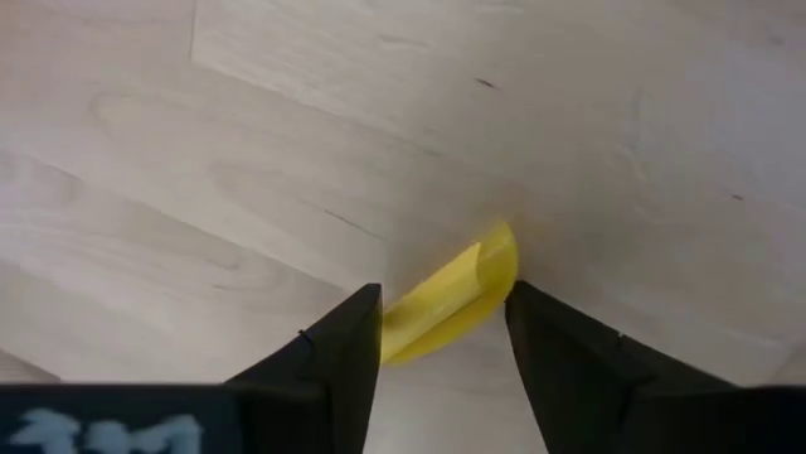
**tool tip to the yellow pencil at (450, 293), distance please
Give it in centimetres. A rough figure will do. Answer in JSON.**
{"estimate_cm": 1}

